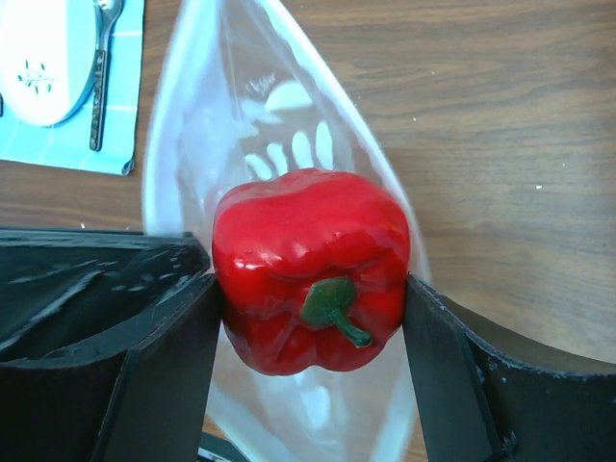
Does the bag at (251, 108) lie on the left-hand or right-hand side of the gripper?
Left
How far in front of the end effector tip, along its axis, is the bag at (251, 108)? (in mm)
249 mm
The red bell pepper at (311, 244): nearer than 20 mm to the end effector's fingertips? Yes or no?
No
